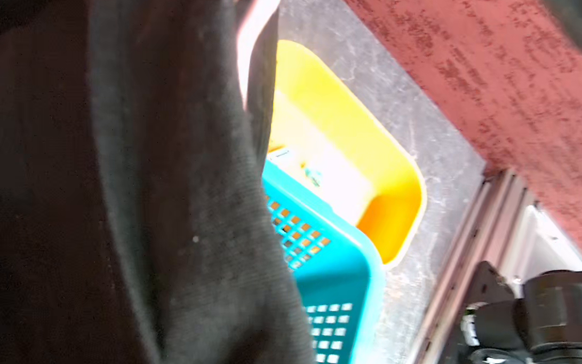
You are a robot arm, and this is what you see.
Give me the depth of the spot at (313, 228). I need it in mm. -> 302
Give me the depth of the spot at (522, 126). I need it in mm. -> 641
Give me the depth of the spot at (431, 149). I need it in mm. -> 600
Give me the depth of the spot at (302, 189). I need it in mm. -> 297
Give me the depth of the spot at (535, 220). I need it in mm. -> 664
